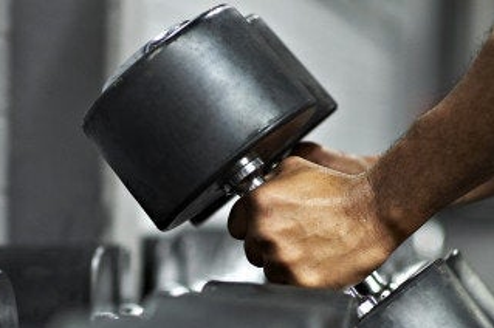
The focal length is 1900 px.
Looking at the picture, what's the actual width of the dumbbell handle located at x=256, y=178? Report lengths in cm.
That'd be about 3.2 cm.
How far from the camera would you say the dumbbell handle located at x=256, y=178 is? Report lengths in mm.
It's roughly 1378 mm from the lens.
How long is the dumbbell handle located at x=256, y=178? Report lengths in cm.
It comes to about 14.5 cm.
